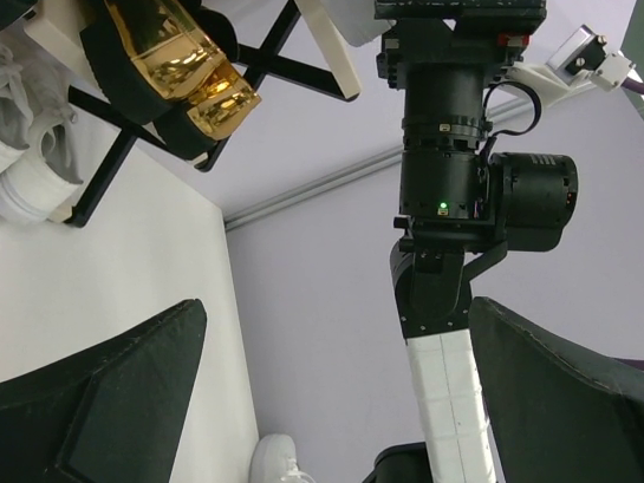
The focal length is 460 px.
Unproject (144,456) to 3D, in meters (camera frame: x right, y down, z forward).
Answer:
(-0.040, 0.049, 0.105)

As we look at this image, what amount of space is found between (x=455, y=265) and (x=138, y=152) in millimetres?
703

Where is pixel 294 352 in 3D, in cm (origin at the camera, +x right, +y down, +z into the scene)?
(-5.9, 24.1, 99.9)

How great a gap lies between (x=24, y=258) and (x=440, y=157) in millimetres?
490

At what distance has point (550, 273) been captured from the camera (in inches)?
34.69

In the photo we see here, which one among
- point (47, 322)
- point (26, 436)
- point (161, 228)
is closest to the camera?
point (26, 436)

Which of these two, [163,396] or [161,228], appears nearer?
[163,396]

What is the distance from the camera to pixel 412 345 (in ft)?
1.19

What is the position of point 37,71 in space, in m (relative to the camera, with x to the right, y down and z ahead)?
(-0.347, -0.207, 0.568)

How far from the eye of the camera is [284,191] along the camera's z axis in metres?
1.12

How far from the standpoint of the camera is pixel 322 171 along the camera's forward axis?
1086mm

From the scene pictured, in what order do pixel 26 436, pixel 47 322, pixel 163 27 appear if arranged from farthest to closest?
pixel 47 322
pixel 163 27
pixel 26 436

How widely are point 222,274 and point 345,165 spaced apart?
0.38 m

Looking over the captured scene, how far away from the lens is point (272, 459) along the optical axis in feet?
2.72

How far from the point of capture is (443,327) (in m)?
0.36

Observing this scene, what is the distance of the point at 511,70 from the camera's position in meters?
0.33

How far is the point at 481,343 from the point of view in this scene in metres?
0.14

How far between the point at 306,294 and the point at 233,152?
344 mm

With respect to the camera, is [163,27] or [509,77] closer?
[509,77]

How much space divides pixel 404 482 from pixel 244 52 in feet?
1.74

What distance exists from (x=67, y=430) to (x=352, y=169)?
1.04 metres

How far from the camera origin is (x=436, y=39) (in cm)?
30.3

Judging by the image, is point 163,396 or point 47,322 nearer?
point 163,396
